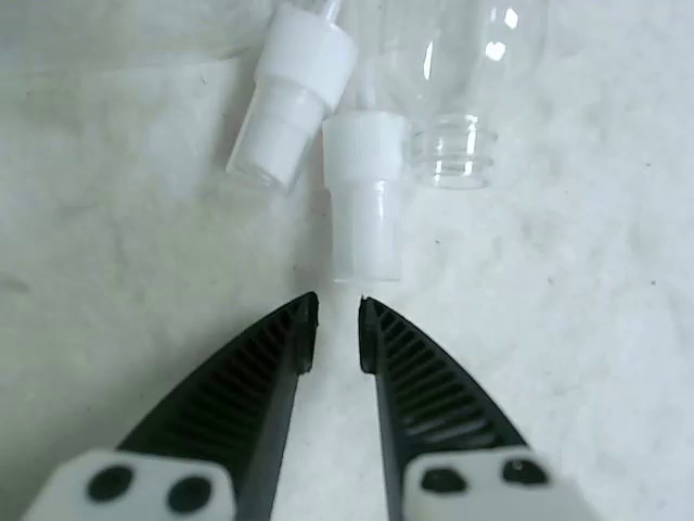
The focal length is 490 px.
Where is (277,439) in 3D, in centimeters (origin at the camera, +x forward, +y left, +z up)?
(10.3, 1.7, -3.7)

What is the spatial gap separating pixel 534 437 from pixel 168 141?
13.6cm

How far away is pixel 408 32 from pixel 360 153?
4.7cm

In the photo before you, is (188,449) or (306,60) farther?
(306,60)

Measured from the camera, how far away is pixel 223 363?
0.11 metres

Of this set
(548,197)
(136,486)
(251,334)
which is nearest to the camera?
(136,486)

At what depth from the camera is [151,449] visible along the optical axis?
8.3cm

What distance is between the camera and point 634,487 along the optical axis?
0.15 meters

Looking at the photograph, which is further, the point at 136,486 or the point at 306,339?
the point at 306,339

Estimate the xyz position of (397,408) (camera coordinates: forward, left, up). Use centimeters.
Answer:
(9.6, -0.7, -2.9)

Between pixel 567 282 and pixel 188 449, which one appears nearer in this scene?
pixel 188 449

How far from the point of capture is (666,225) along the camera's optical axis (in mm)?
157

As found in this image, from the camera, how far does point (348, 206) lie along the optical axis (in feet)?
0.41

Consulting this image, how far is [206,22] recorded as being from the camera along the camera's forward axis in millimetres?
135

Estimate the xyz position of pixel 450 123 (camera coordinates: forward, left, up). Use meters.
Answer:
(0.123, -0.023, 0.035)

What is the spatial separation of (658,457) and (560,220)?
8.2 cm

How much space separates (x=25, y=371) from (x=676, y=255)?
0.19 metres

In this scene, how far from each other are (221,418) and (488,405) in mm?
51

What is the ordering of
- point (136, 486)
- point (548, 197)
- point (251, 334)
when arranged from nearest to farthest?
point (136, 486) → point (251, 334) → point (548, 197)

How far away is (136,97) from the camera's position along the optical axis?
0.13 metres

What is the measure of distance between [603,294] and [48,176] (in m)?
0.16

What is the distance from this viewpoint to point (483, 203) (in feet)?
0.48

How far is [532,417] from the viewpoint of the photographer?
14.8 cm
